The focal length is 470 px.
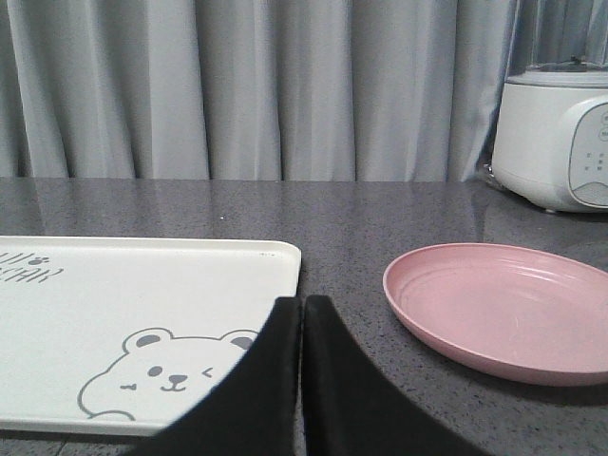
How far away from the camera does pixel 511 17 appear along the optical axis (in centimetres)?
71.0

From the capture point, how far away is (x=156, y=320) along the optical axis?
1.229 feet

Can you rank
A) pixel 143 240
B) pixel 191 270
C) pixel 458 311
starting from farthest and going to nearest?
pixel 143 240 → pixel 191 270 → pixel 458 311

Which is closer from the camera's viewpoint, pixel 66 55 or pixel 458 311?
pixel 458 311

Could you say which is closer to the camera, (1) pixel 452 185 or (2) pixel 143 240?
(2) pixel 143 240

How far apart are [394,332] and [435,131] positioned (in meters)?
0.498

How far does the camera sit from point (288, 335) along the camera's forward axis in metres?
0.094

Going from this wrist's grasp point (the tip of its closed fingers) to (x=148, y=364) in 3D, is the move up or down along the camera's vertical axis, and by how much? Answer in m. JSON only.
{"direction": "down", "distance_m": 0.073}

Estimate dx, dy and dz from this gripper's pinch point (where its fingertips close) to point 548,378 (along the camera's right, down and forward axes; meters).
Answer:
(0.146, 0.068, 0.161)

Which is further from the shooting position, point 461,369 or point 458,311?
point 458,311

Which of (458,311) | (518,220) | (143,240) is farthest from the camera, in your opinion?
(518,220)

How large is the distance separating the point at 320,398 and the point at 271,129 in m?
0.738

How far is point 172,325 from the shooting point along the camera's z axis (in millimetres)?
368

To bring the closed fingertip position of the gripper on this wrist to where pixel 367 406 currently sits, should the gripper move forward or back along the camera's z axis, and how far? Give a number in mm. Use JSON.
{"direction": "back", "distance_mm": 50}

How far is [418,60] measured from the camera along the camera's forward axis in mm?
747

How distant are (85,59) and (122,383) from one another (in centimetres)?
64.2

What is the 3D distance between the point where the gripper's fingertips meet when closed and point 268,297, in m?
0.291

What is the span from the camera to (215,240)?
506 millimetres

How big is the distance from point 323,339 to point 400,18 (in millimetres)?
744

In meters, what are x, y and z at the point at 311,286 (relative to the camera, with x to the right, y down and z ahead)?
(0.009, 0.068, 0.436)

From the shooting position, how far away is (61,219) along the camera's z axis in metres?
0.622

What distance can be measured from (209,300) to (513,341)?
24.0cm

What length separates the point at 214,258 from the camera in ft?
1.593

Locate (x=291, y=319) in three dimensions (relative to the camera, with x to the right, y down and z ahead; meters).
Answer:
(-0.002, 0.023, 0.101)

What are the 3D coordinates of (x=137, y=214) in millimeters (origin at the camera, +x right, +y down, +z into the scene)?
(-225, 1, 645)

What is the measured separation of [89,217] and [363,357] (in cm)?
62.1

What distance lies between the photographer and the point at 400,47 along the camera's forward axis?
0.755 m
